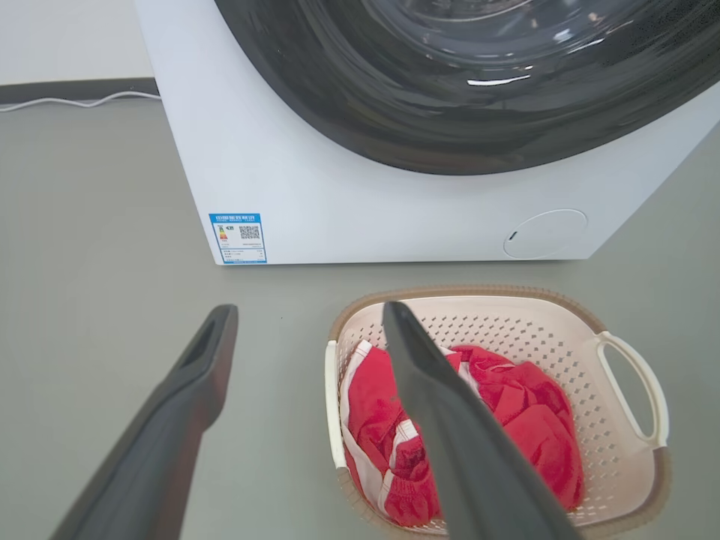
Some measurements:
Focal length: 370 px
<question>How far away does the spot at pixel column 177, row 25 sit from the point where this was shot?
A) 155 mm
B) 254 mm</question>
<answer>B</answer>
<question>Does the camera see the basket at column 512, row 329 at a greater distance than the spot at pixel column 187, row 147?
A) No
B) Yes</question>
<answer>B</answer>
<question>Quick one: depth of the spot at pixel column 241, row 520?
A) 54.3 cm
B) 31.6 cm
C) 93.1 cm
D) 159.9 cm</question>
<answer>B</answer>
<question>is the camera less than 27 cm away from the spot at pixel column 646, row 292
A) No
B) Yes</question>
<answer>A</answer>
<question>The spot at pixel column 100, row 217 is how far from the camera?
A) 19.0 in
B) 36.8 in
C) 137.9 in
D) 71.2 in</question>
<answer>A</answer>
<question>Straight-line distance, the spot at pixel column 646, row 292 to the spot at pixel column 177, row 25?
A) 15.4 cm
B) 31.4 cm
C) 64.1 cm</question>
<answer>C</answer>
